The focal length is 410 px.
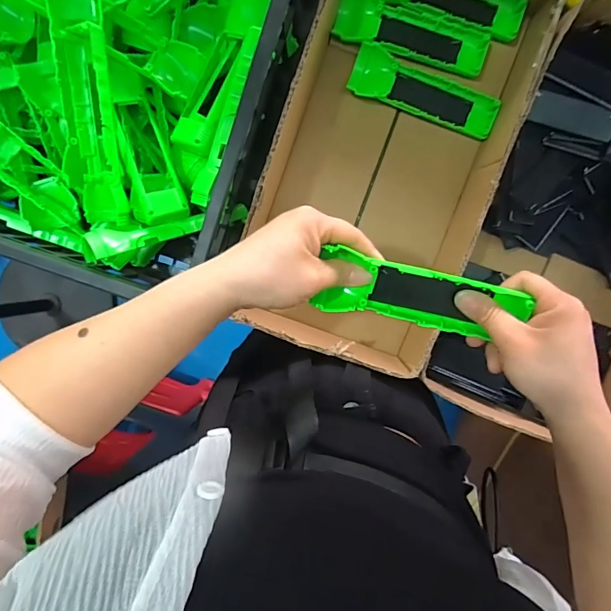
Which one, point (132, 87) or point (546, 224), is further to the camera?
point (546, 224)

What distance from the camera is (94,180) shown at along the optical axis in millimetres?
392

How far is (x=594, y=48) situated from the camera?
0.42 meters

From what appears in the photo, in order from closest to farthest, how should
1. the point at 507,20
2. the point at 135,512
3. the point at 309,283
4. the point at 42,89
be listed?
the point at 135,512 < the point at 309,283 < the point at 42,89 < the point at 507,20

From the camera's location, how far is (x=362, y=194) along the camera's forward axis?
0.48 meters

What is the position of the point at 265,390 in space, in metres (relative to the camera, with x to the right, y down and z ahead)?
(-0.039, 0.081, 0.393)

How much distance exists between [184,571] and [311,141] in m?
0.43

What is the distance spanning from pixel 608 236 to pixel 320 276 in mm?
365

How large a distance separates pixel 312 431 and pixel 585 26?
1.570 ft

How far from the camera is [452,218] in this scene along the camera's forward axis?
469 mm

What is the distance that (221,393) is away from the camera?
16.47 inches

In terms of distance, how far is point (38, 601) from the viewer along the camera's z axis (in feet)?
0.49

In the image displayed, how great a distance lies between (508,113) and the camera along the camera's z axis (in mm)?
415

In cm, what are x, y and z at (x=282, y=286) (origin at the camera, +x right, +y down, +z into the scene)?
(-1.5, -1.3, 27.2)

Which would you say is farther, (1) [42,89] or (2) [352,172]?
(2) [352,172]

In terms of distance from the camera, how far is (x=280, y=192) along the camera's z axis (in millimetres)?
475

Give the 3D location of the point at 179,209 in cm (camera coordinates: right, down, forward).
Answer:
(-11.9, -9.1, 39.0)

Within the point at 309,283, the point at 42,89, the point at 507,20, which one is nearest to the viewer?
the point at 309,283

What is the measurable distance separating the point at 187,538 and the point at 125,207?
310mm

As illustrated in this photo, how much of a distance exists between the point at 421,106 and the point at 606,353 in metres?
0.35

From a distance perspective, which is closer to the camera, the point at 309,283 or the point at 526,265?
the point at 309,283

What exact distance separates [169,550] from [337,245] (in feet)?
0.67

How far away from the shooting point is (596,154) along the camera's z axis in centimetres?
42.6
